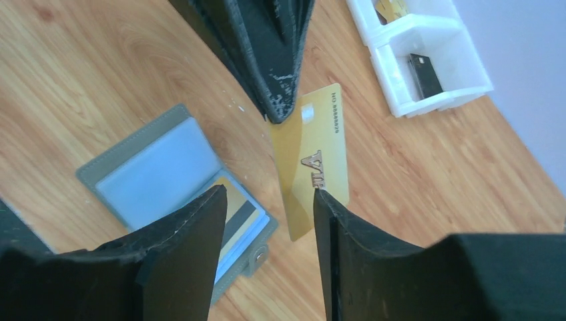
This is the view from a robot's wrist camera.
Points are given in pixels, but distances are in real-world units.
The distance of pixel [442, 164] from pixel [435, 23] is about 0.219 metres.
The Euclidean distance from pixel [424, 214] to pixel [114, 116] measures 0.408 metres.
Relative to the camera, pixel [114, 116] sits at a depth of 0.262 metres.
